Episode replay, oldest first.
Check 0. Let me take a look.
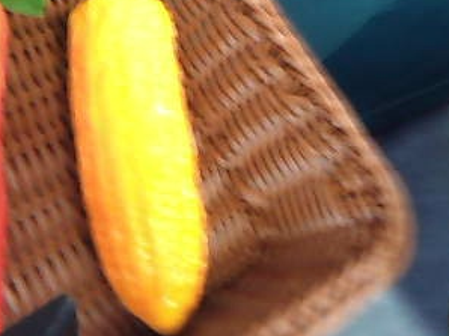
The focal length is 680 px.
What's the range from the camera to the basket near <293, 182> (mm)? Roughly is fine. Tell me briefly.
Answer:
Close to 298 mm.
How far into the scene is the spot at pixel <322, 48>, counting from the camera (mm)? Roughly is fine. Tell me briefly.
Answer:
Roughly 380 mm.
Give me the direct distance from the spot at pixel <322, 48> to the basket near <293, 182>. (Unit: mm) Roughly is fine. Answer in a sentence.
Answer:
They're about 113 mm apart.
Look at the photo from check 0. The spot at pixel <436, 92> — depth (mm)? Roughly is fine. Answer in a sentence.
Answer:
The spot at pixel <436, 92> sits about 396 mm away.
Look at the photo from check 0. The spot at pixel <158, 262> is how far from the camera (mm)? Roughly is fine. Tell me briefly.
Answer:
249 mm or so.
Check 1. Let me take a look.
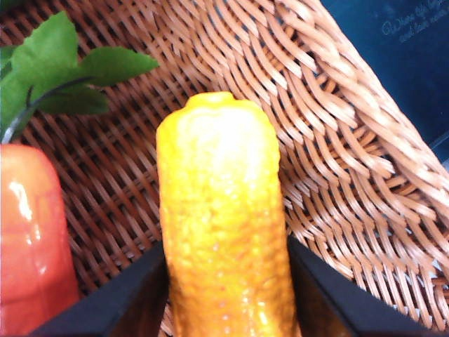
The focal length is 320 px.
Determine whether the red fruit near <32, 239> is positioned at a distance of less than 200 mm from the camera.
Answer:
yes
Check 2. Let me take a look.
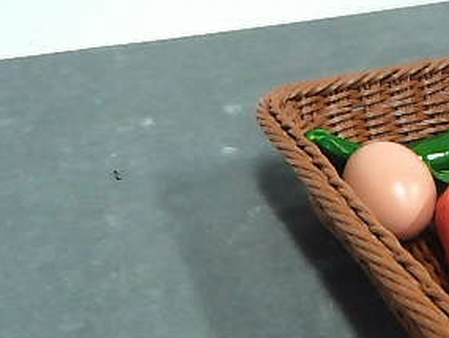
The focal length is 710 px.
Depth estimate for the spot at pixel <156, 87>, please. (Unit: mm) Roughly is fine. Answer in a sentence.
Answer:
It's roughly 623 mm from the lens.
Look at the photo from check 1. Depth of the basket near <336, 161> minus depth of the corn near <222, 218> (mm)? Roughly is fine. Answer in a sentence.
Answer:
The basket near <336, 161> is farther by 33 mm.
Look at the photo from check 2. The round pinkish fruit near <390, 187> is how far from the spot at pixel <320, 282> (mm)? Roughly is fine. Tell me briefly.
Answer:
Close to 59 mm.
